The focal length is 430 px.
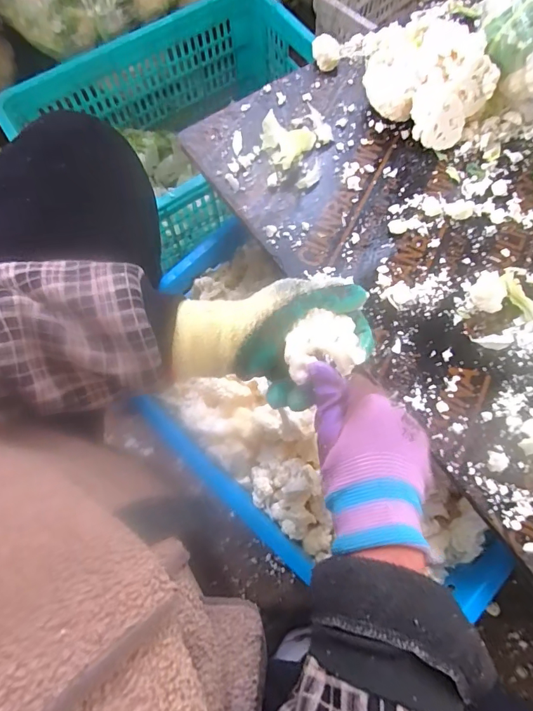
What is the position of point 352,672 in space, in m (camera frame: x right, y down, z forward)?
(0.049, 0.181, 0.257)

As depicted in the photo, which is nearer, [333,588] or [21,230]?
[333,588]

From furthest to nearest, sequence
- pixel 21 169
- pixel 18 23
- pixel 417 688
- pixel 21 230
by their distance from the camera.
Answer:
pixel 18 23, pixel 21 230, pixel 21 169, pixel 417 688

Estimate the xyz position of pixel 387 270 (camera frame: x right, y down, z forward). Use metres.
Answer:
(0.134, -0.095, 0.478)

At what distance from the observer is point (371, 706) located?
24.5 centimetres

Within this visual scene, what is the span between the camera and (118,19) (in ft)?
2.92

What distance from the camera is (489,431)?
16.68 inches

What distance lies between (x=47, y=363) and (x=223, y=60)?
840mm

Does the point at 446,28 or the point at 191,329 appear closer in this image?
the point at 191,329

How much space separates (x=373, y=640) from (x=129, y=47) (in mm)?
905

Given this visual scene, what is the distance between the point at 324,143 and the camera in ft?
1.76

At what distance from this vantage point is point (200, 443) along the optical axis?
530 millimetres

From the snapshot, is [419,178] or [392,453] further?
[419,178]

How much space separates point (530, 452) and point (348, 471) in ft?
0.75

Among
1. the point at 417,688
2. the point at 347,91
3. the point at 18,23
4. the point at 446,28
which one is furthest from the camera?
the point at 18,23

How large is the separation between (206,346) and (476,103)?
44.9cm

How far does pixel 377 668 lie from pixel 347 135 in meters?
0.54

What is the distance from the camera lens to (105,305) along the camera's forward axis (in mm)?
312

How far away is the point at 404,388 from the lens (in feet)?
1.44

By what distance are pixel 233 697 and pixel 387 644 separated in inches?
4.38

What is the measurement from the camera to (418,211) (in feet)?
1.64

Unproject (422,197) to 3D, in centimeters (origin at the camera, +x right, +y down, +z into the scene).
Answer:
(18.5, -18.7, 50.4)

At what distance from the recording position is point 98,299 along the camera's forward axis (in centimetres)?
31.4
